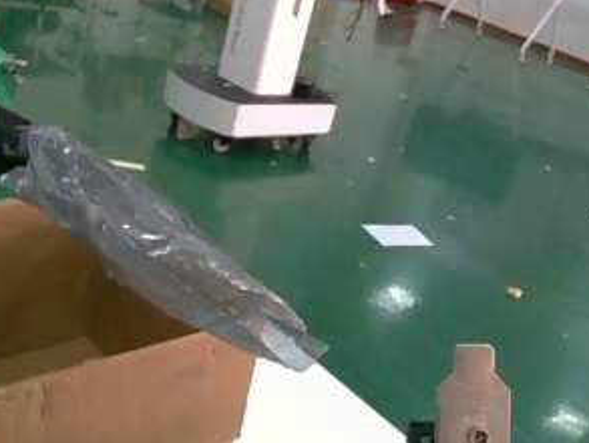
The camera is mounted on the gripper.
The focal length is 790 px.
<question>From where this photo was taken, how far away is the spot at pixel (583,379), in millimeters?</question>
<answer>approx. 2384 millimeters</answer>
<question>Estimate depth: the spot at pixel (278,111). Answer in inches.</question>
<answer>approx. 135.1 inches</answer>
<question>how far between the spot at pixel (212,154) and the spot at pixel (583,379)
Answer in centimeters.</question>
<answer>approx. 183.2 centimeters</answer>
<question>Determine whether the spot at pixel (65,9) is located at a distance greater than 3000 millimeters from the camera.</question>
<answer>yes</answer>
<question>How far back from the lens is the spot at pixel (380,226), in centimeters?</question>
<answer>approx. 315.1 centimeters</answer>
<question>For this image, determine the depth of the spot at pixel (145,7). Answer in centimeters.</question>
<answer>approx. 557.9 centimeters</answer>
